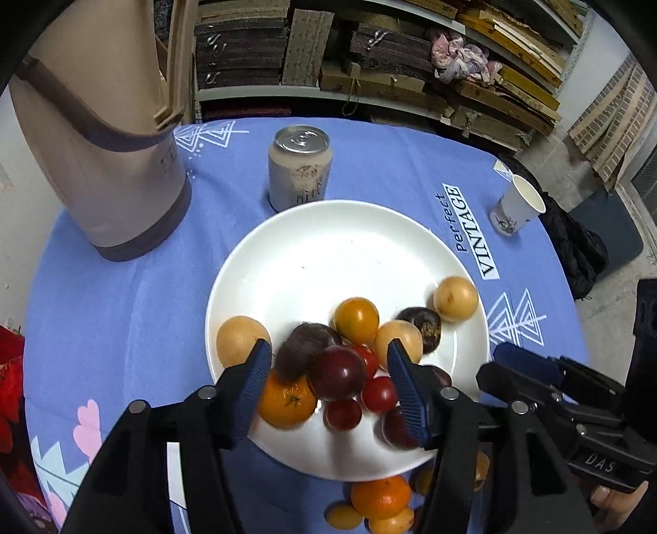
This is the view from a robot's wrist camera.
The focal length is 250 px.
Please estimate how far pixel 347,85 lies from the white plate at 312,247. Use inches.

I'd say 41.3 in.

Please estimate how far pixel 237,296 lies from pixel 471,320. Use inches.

I'd say 9.0 in.

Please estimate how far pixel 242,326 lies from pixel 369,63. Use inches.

I'd say 45.9 in.

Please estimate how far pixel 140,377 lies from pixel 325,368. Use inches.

I'd say 7.1 in.

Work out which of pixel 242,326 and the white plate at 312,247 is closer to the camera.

Closer: pixel 242,326

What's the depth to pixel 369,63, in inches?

Maybe 30.8 in.

